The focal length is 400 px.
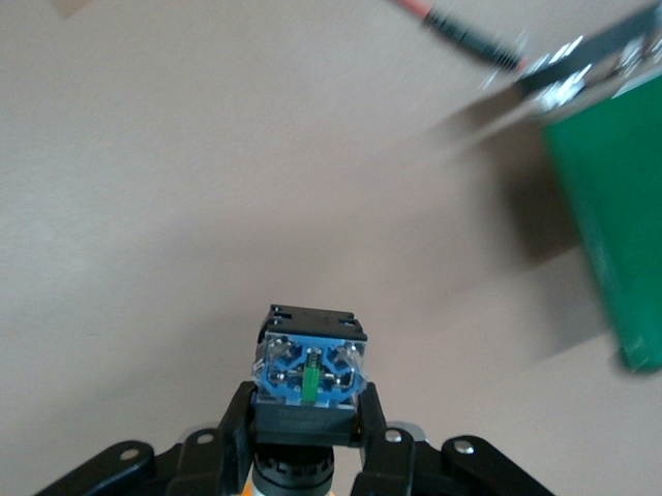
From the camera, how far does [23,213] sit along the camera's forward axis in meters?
0.250

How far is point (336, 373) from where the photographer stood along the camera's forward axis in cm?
13.6

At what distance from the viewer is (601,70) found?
0.592 ft

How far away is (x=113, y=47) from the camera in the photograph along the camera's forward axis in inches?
8.92

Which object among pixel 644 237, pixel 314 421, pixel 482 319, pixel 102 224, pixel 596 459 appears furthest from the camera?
pixel 596 459

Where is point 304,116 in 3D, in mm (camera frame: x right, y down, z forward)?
(-18, -82, 241)

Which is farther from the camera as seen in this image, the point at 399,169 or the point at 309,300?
the point at 309,300

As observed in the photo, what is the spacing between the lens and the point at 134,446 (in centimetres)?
11.0

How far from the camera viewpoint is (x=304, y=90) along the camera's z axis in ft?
0.776

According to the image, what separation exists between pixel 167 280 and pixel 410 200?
0.168 meters

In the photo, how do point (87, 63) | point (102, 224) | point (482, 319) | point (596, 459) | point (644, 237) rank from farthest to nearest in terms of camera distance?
point (596, 459), point (482, 319), point (102, 224), point (87, 63), point (644, 237)

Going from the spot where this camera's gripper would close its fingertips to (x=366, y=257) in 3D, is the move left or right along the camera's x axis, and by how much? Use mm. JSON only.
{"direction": "right", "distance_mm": 32}

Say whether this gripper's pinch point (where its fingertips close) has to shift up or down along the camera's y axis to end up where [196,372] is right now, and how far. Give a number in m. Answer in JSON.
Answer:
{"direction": "down", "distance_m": 0.024}

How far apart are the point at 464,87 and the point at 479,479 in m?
0.215

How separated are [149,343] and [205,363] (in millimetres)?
41

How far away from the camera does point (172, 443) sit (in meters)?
0.301

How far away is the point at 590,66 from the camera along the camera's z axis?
0.178 m

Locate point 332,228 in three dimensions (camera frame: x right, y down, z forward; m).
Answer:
(-0.001, -0.015, 0.260)

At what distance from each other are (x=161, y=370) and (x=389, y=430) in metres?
0.219

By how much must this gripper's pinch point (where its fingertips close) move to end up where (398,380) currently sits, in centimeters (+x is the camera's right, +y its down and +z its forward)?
(5.7, 3.2, 12.8)

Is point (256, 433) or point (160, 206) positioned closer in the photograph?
point (256, 433)

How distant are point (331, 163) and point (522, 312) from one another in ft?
0.555

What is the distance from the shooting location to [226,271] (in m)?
0.266

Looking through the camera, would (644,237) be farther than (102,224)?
No

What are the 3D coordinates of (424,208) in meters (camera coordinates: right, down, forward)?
(0.058, -0.029, 0.258)

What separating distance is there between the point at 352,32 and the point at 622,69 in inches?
5.39

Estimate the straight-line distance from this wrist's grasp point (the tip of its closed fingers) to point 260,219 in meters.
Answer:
0.130
